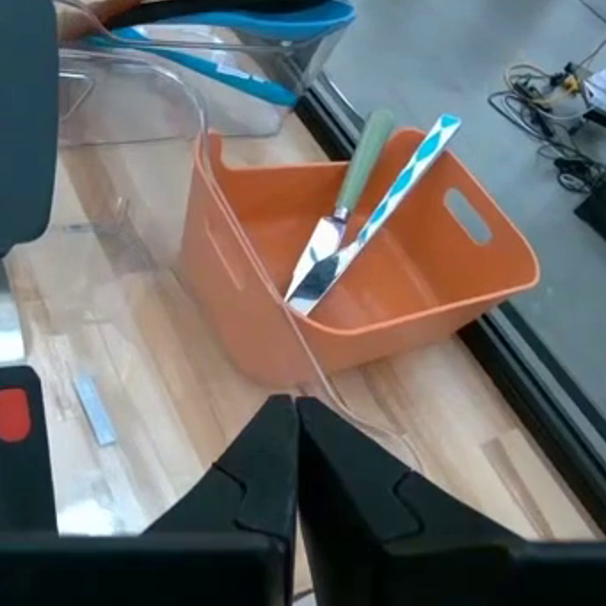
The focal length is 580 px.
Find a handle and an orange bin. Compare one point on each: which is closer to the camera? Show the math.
Handle: pixel (4, 388), depth ~ 21.4 cm
Orange bin: pixel (430, 272), depth ~ 42.4 cm
Compare the depths: 21.4 < 42.4
Closer to the camera: handle
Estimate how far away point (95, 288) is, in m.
0.33
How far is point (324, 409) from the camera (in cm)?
9.6
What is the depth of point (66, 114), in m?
0.41
